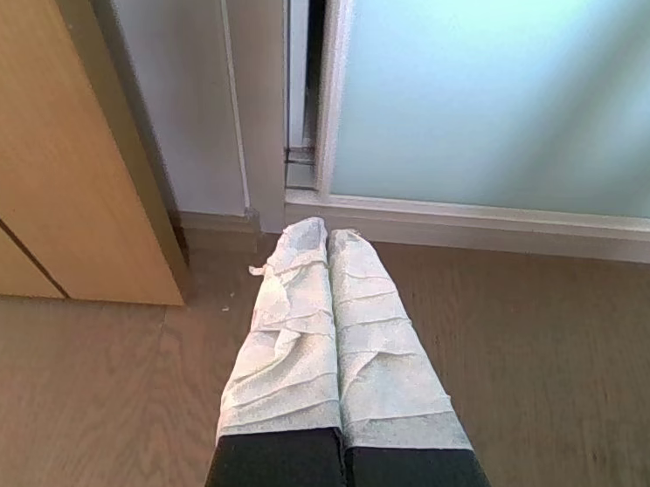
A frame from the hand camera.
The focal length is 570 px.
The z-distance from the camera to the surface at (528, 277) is 772 millimetres.
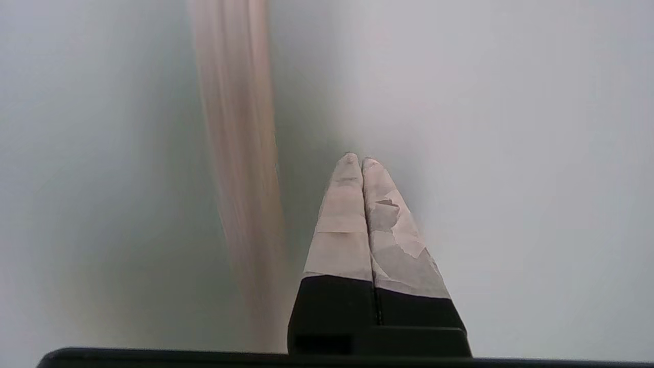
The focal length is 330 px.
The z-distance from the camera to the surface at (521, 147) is 149 millimetres.
